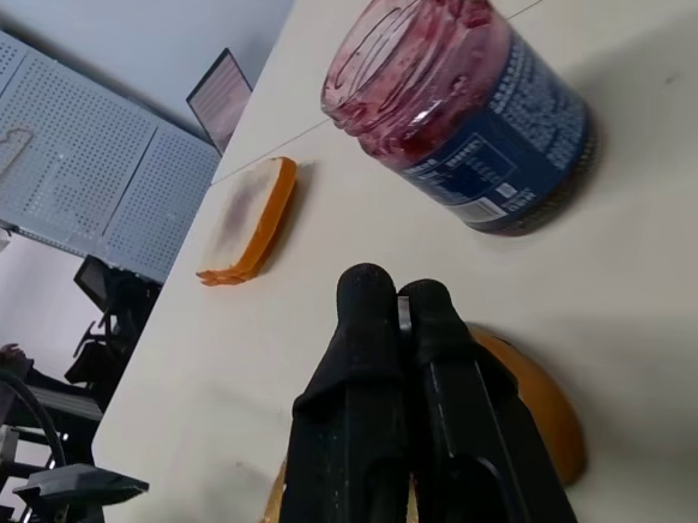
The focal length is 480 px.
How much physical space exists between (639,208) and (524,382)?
0.204ft

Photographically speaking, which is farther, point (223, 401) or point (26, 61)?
point (26, 61)

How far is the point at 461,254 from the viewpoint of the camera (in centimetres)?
19.1

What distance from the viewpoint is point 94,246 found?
56.92 inches

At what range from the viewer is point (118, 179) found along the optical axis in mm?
1465

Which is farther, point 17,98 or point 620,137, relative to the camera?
point 17,98

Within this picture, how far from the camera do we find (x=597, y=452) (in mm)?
115

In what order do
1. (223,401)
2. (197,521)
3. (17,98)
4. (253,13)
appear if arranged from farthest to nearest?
1. (17,98)
2. (253,13)
3. (223,401)
4. (197,521)

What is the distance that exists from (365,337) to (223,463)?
240 mm

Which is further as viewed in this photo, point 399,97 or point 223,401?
point 223,401

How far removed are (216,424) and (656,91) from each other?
0.292 meters

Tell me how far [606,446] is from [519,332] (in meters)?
0.044

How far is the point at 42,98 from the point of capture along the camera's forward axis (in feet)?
4.412

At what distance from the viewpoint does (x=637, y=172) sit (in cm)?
14.4

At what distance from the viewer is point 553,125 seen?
14.2 centimetres

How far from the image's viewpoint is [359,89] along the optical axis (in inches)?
5.20

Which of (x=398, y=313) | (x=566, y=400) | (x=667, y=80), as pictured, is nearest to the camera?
(x=398, y=313)

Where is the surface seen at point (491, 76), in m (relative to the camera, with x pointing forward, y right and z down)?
(0.129, 0.039, -0.050)

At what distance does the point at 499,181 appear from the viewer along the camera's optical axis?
0.479ft

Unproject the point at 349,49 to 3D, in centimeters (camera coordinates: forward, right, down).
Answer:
(16.2, 0.0, -7.2)

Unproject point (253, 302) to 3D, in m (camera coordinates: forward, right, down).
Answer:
(0.350, -0.071, 0.031)

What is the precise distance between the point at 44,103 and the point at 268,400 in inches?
57.70

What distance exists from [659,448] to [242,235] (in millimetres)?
301
